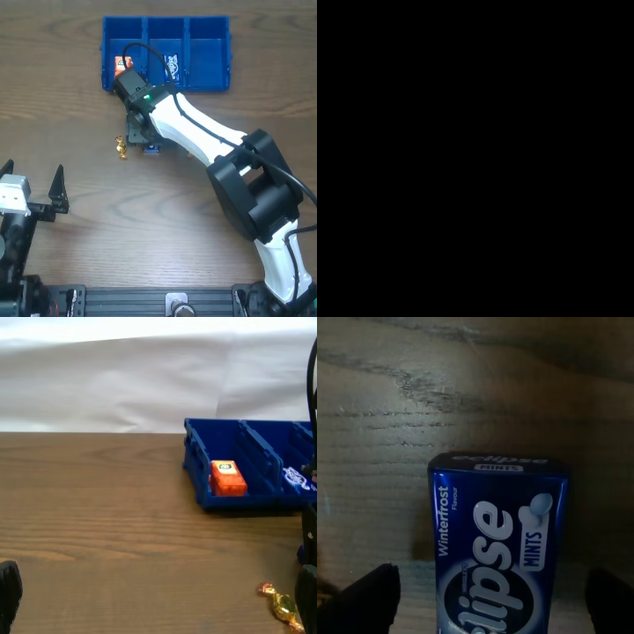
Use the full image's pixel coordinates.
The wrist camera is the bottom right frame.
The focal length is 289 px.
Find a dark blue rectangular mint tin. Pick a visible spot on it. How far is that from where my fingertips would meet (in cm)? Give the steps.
Where the fingertips would meet: at (496, 567), depth ≈ 9.9 cm
Dark blue rectangular mint tin: at (497, 536), depth ≈ 7.6 cm
Ahead = object depth − fingertip depth = 7.6 − 9.9 = -2.3 cm
Right of the fingertips ≈ 0.0 cm
Down from the fingertips ≈ -1.5 cm
Distance = √(ahead² + right² + down²) = √((-2.3)² + 0.0² + (-1.5)²) = 2.7 cm
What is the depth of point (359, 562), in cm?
11.1
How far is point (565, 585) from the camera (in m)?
0.107
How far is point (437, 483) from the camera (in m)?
0.074
